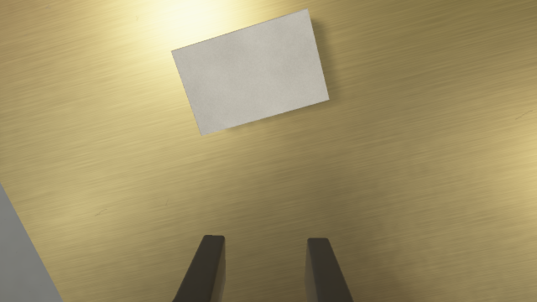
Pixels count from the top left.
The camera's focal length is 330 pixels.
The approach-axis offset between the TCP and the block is 118mm.
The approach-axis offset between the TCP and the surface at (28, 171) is 168mm.
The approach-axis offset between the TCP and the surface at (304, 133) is 166mm.
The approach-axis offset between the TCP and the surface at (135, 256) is 165mm.
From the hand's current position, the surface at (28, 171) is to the left.
